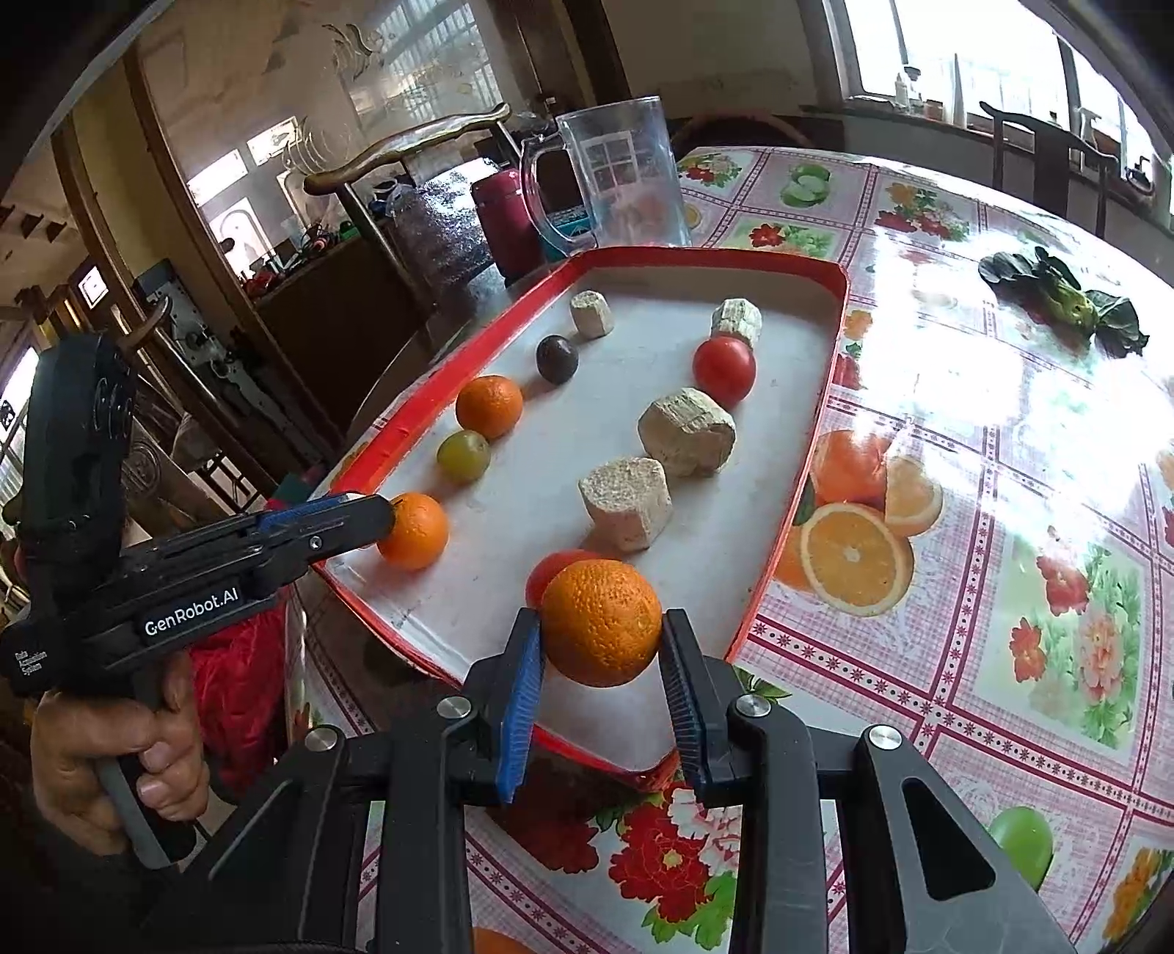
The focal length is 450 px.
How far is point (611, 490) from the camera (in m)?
0.16
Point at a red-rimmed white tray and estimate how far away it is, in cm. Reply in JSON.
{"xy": [450, 614], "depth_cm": 17.7}
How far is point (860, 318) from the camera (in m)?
0.24
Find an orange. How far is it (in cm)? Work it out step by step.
Location: (601, 610)
Endpoints: (600, 559), (600, 686)
Apparent size = 686 − 559 = 127 px
True size ≈ 3.4 cm
Distance from the camera = focal length × true size ÷ apparent size = 450 × 3.4 ÷ 127 = 12.0 cm
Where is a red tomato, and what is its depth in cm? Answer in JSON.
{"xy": [723, 365], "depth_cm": 19.5}
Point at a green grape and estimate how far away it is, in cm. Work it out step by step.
Location: (462, 455)
Endpoints: (446, 474), (483, 437)
Apparent size = √((483 − 446)² + (474 − 437)²) = 52 px
True size ≈ 2.6 cm
Distance from the camera = focal length × true size ÷ apparent size = 450 × 2.6 ÷ 52 = 22.5 cm
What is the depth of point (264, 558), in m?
0.11
